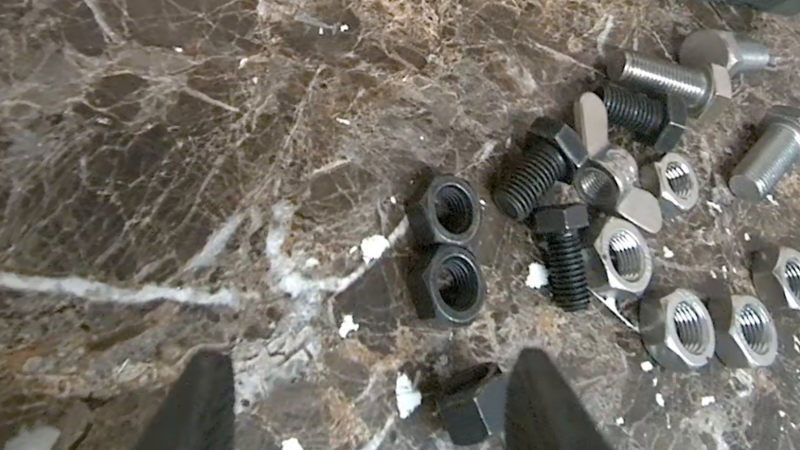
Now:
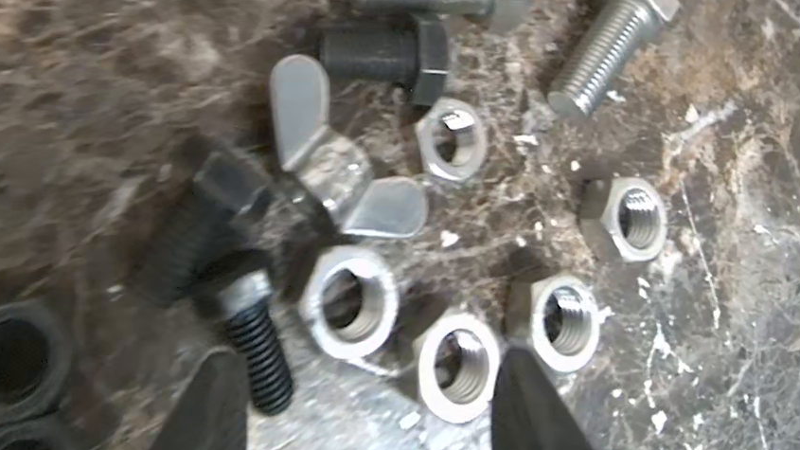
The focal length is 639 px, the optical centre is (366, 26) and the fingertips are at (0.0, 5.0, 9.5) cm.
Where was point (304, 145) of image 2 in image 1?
[599, 146]
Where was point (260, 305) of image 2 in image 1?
[578, 232]
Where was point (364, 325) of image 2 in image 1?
[631, 275]
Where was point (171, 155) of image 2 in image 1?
[511, 134]
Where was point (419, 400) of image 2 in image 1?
[661, 344]
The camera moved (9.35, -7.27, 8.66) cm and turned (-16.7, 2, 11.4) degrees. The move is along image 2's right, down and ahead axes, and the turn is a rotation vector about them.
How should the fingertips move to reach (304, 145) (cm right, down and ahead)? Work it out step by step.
Same point in image 1: (599, 146)
Lens distortion: small
With the camera's turn undone = (599, 146) rotated by (16.7, -2, -11.4) degrees = (574, -87)
Disparity in x = 574 - 304 = 270 px
Pixels from centre = 574 - 366 = 208 px
Depth = (focal length × move right - pixels from centre × move ahead) / disparity = (639 × 9.35 - 208 × 8.66) / 270 = (5974.65 - 1801.28) / 270 = 4173.37 / 270 = 15.5 cm
Right of the camera ≈ -1.5 cm
Down from the camera ≈ 2.7 cm
Offset = (right, down, depth) - fingertips = (-1.5, 2.7, 15.5) - (0.0, 5.0, 9.5) = (-1.5, -2.3, 6.0) cm
Would the fingertips close on that exact spot? no
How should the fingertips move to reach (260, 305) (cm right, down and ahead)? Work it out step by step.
Same point in image 1: (578, 232)
Lens distortion: small
With the camera's turn undone = (578, 232) rotated by (16.7, -2, -11.4) degrees = (562, -2)
Disparity in y = -2 - 305 = -307 px
Pixels from centre = -2 - 26 = -28 px
Depth = (focal length × move down - pixels from centre × move ahead) / disparity = (639 × (-7.27) - (-28) × 8.66) / (-307) = (-4645.53 - (-242.48)) / (-307) = -4403.05 / (-307) = 14.3 cm
Right of the camera ≈ -2.4 cm
Down from the camera ≈ 5.9 cm
Offset = (right, down, depth) - fingertips = (-2.4, 5.9, 14.3) - (0.0, 5.0, 9.5) = (-2.4, 0.9, 4.8) cm
Would the fingertips close on that exact spot? no
